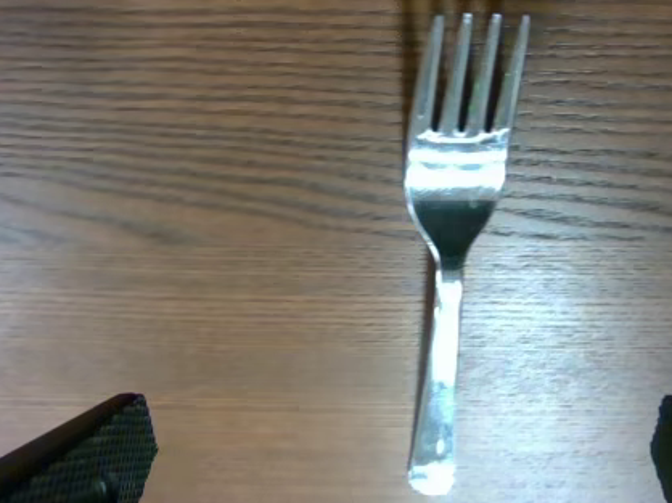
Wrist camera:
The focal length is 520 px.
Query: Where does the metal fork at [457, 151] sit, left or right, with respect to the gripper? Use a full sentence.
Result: With respect to the fingers, the metal fork at [457, 151] is located on the right.
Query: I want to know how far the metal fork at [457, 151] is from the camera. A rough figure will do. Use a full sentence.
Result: The metal fork at [457, 151] is at a depth of 136 millimetres.
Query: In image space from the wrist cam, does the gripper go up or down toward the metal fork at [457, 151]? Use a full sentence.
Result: To point straight at the metal fork at [457, 151], the robot's hand shifts in its camera picture up.
